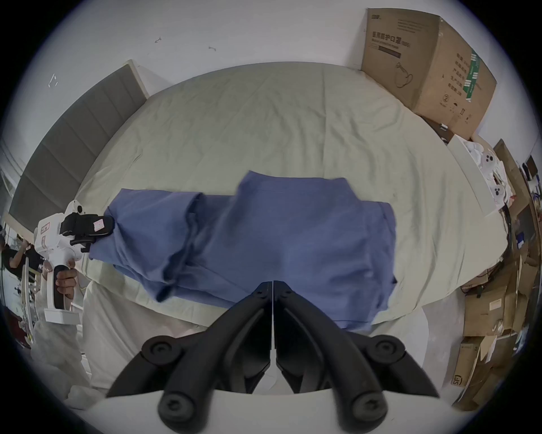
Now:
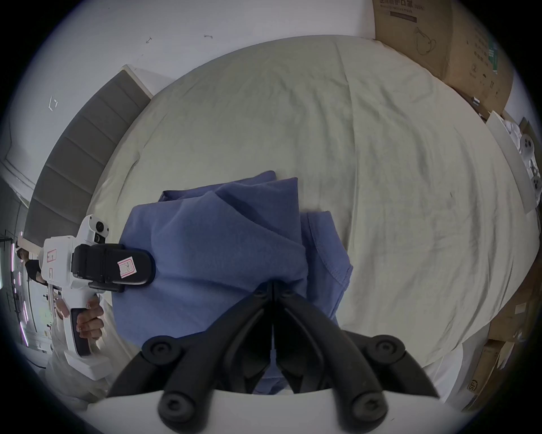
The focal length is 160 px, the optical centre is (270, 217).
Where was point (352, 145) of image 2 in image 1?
[321, 161]
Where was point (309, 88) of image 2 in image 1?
[295, 117]
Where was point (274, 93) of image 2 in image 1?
[268, 117]
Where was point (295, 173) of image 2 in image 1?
[281, 177]
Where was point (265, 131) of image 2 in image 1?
[261, 147]
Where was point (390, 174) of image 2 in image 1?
[346, 181]
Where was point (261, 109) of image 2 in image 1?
[258, 129]
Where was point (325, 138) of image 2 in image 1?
[303, 155]
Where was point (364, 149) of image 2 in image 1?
[329, 164]
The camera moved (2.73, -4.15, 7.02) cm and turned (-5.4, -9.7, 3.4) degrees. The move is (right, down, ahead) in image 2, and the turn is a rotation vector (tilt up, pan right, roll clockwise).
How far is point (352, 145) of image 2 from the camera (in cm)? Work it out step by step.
In image 1: (321, 161)
Lens distortion: too large to triangulate
Estimated depth ≈ 15.6 cm
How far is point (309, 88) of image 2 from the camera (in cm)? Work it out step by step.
In image 1: (295, 117)
Lens distortion: too large to triangulate
Estimated depth ≈ 21.5 cm
